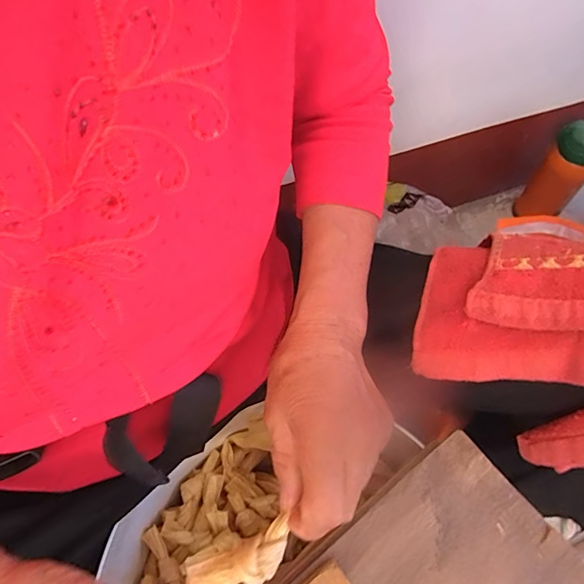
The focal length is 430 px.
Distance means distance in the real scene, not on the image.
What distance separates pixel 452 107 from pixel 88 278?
1.903ft

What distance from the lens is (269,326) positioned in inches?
14.28

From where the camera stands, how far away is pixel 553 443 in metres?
0.318

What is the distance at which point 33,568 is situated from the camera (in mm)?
228

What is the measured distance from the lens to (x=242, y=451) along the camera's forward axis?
463mm

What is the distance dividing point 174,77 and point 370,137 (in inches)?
7.00

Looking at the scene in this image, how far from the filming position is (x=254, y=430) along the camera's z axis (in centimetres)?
40.4

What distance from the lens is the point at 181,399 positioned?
278 mm

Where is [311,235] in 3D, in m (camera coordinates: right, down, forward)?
(0.014, -0.040, 0.308)

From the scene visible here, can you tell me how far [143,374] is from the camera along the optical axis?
25.7 cm

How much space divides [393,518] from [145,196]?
0.289 m

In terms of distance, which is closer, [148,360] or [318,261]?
[148,360]

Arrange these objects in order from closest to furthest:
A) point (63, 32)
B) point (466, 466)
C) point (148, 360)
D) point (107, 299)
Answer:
1. point (63, 32)
2. point (107, 299)
3. point (148, 360)
4. point (466, 466)

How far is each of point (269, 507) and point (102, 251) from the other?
312 mm

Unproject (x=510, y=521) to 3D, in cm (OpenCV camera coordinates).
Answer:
(16.5, 17.3, 32.2)

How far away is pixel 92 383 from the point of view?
248 millimetres

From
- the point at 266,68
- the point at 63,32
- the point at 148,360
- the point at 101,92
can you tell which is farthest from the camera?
the point at 148,360

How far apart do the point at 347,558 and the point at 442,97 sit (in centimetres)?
57.6

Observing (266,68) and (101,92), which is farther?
(266,68)

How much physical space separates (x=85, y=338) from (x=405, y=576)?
0.274 m

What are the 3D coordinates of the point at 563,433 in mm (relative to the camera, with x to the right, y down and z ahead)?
(197, 103, 310)

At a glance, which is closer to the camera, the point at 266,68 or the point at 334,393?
the point at 266,68

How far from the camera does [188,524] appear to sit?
0.409 metres
